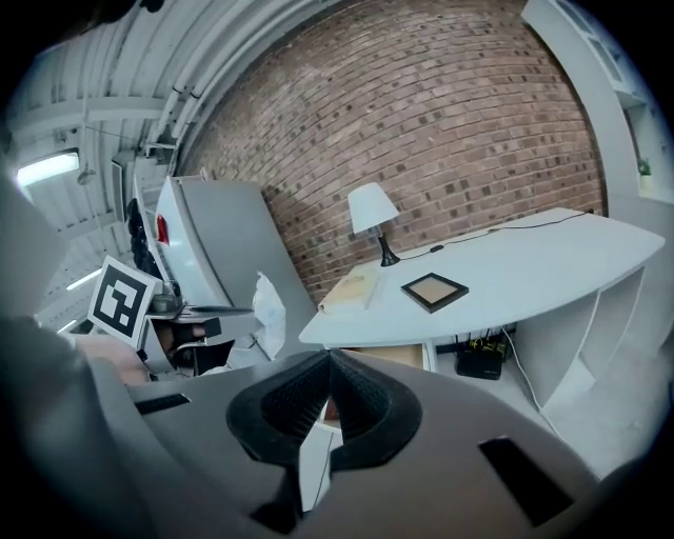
Say how far the drawer at [398, 356] is from the spot at [322, 220].
Answer: Approximately 782 mm.
What is the distance between the camera and the spot at [431, 138]?
Answer: Approximately 543 mm.
How far apart are the spot at [349, 124] and the spot at [383, 352] in real space, point to point?
Answer: Approximately 1058 mm.
For this image, determine the depth of the drawer at [398, 356].
Answer: Approximately 482 mm.
